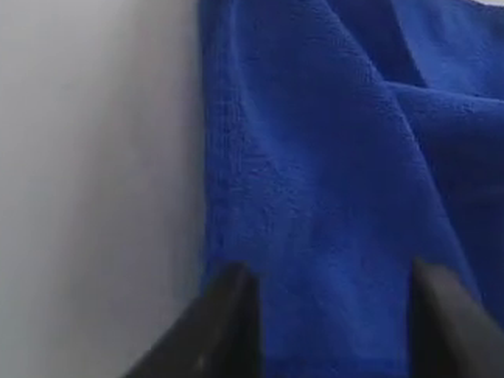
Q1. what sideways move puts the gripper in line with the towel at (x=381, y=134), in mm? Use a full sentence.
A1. In the left-right direction, the towel at (x=381, y=134) is displaced from the claw by 15 millimeters to the right.

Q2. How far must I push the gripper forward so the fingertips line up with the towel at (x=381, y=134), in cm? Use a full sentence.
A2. Only counting the approach direction, the towel at (x=381, y=134) is forward of the fingertip plane by 9.6 centimeters.

